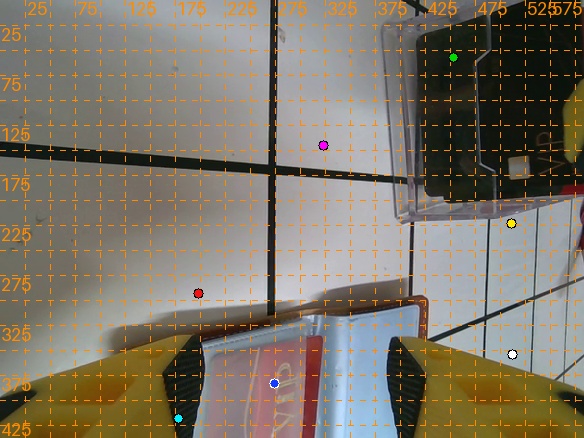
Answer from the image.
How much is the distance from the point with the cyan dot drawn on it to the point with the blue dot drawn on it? 7 centimeters
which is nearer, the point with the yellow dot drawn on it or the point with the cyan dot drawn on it The point with the cyan dot drawn on it
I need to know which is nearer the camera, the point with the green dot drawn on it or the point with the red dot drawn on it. The point with the red dot drawn on it
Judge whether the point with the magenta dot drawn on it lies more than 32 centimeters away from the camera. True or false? False
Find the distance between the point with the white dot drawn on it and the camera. 31 centimeters
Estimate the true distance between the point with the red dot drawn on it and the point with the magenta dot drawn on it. 9 centimeters
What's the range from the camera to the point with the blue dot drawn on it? 14 centimeters
